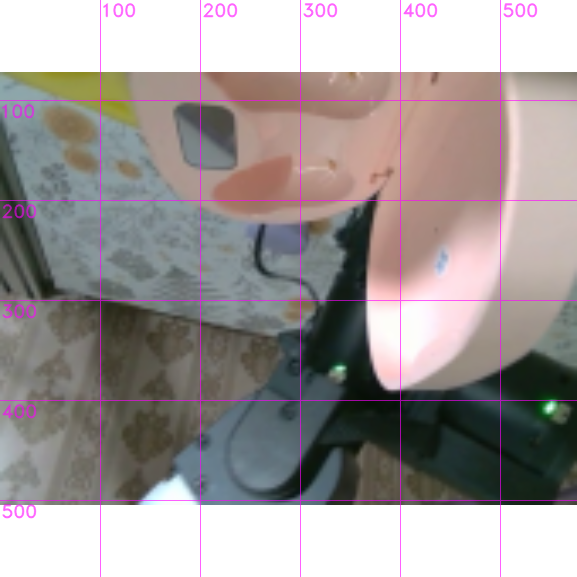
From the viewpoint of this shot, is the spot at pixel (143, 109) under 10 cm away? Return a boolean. true
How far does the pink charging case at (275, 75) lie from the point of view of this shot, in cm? about 6.6 cm
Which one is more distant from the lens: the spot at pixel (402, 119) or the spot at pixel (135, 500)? the spot at pixel (135, 500)
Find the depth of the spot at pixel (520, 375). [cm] about 20.0 cm
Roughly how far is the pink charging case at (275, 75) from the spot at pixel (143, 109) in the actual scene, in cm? about 1.9 cm
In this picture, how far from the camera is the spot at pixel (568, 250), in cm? about 4.7 cm
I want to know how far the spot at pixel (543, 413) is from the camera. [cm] about 19.3 cm
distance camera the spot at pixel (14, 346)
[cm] about 66.3 cm
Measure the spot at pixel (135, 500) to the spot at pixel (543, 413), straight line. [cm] about 57.7 cm
